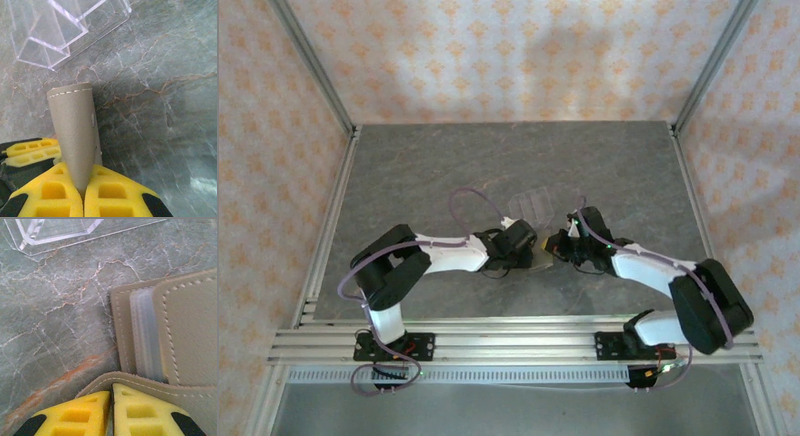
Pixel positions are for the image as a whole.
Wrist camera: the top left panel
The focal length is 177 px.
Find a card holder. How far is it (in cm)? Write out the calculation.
Position in the image: (72, 131)
Opposite edges: (68, 85), (87, 183)
Size in pixels = sqrt((87 - 68)^2 + (183 - 85)^2) = 100 px
True size: about 4.0 cm
Distance = focal length * true size / size in pixels = 177 * 4.0 / 100 = 7.1 cm
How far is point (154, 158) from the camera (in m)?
0.117
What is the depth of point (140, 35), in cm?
11.2
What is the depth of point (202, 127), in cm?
9.5
